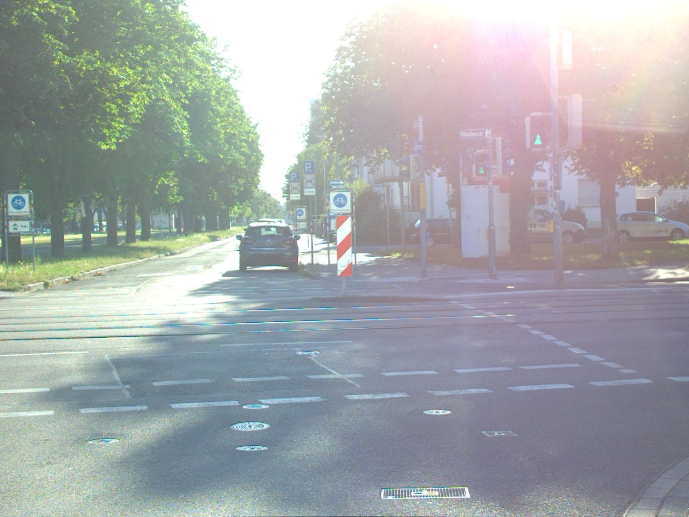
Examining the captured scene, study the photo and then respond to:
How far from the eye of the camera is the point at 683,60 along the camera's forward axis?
3576cm

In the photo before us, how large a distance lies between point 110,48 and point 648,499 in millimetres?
38683

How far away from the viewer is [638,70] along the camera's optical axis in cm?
3156

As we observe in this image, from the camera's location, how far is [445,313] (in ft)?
66.9

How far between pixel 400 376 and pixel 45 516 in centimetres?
611

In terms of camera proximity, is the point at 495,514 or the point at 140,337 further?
the point at 140,337

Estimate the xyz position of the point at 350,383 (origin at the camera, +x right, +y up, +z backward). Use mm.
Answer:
(53, -1093, -13047)

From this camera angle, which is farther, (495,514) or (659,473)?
(659,473)

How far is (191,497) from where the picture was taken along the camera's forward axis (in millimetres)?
8203

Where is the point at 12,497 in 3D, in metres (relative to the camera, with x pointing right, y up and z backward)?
(-1.87, -1.34, -8.30)

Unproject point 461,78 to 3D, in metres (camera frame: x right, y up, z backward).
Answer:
(2.92, 4.46, -36.74)

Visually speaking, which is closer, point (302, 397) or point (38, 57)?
point (302, 397)

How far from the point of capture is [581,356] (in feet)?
48.6

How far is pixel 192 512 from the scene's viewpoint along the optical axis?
7774mm

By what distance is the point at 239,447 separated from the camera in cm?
982

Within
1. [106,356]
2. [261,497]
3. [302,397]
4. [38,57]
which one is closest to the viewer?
[261,497]

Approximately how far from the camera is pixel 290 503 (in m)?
8.00

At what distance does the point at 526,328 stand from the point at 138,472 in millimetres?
9487

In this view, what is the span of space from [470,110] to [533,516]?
29.9 meters

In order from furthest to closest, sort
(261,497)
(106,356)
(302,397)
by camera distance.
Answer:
1. (106,356)
2. (302,397)
3. (261,497)

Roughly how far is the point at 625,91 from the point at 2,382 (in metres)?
24.4

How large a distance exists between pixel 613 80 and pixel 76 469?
26.9 m

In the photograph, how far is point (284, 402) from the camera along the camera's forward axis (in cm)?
1183
